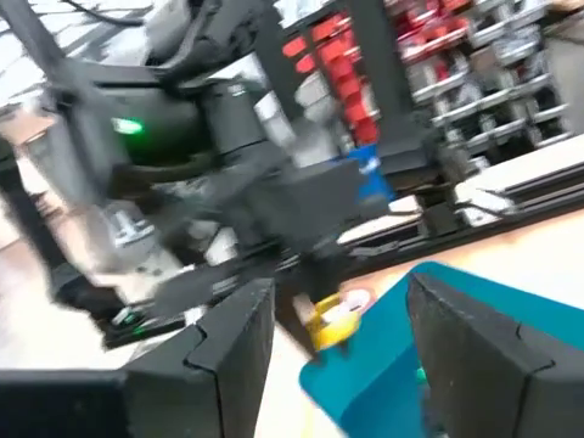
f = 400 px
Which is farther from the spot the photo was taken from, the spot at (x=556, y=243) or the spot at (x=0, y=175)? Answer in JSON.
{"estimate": "spot at (x=0, y=175)"}

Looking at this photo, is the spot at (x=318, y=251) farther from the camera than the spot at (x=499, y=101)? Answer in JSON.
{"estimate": false}

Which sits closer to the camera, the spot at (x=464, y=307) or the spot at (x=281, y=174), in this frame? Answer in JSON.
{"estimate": "spot at (x=464, y=307)"}

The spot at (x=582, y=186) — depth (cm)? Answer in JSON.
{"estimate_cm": 46}

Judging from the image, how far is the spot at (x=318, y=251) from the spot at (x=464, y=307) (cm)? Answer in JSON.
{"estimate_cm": 18}

